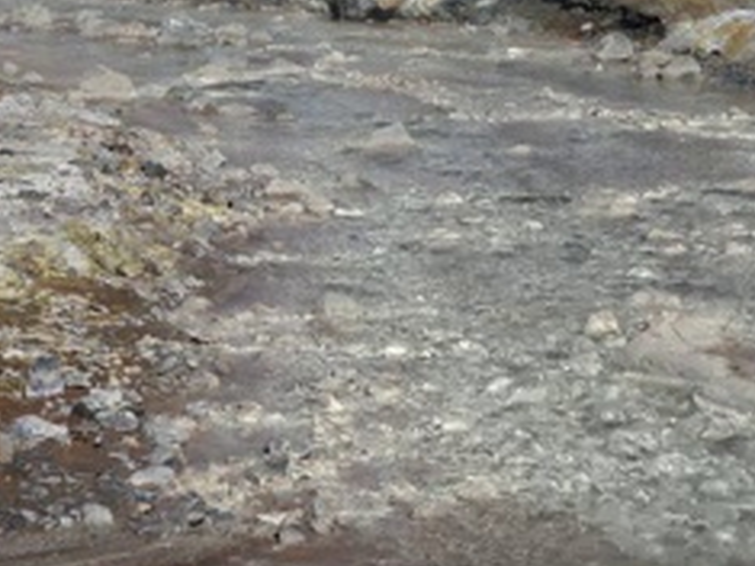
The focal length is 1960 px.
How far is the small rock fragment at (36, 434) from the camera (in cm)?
741.4
